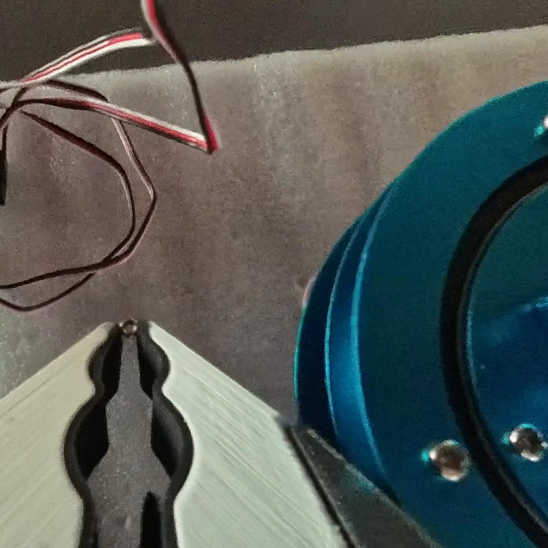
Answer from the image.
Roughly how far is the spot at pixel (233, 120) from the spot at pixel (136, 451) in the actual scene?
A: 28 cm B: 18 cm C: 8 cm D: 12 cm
D

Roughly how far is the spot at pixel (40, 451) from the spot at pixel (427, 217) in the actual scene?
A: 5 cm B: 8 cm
B

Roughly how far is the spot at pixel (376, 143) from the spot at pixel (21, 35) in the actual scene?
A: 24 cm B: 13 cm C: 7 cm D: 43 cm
B

